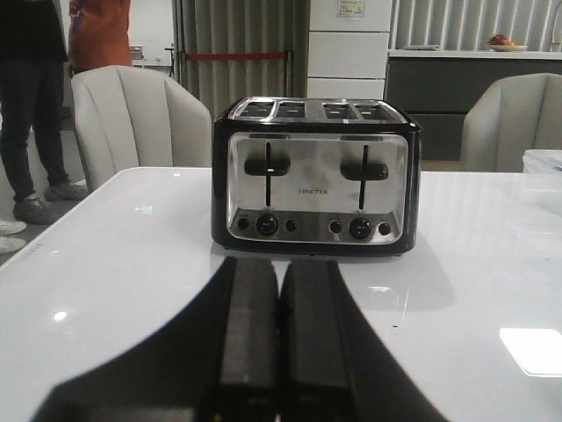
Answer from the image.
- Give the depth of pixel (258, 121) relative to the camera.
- 0.512 m, roughly.
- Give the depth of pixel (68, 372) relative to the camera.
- 0.362 m, roughly.
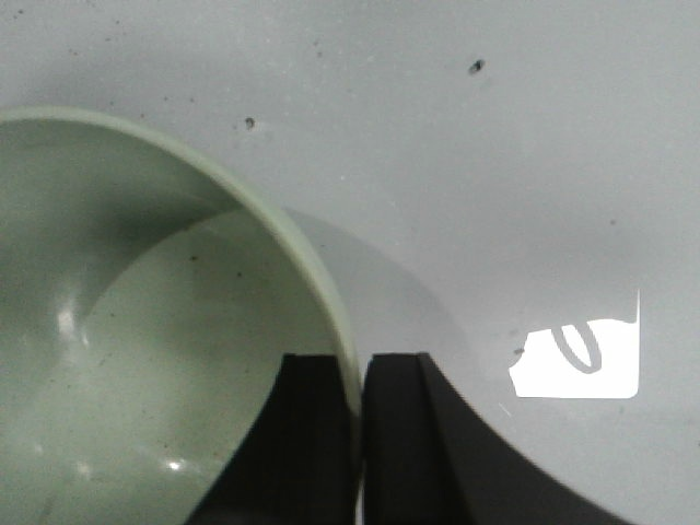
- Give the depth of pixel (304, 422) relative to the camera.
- 0.090 m, roughly.
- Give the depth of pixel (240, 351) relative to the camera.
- 0.168 m, roughly.
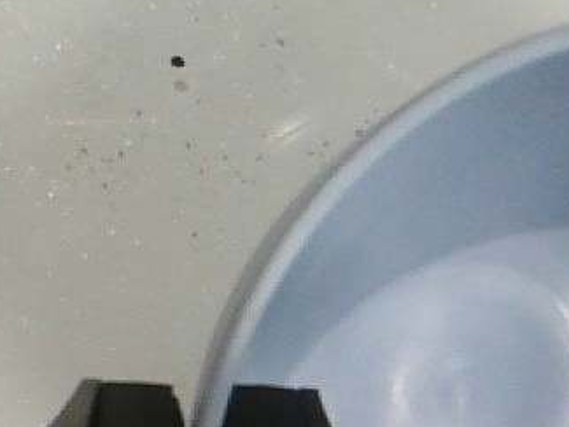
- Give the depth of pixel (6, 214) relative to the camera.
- 0.170 m, roughly.
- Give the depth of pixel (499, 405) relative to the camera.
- 0.172 m, roughly.
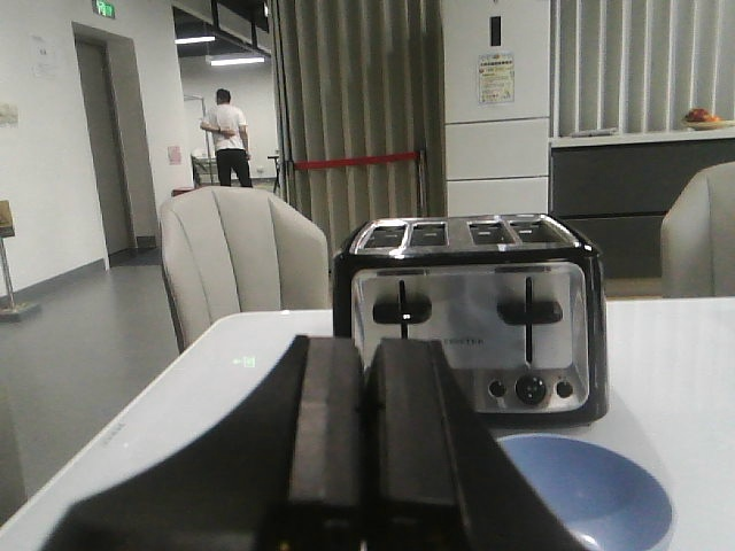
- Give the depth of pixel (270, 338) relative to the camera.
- 0.837 m, roughly.
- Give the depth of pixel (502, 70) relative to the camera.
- 3.180 m, roughly.
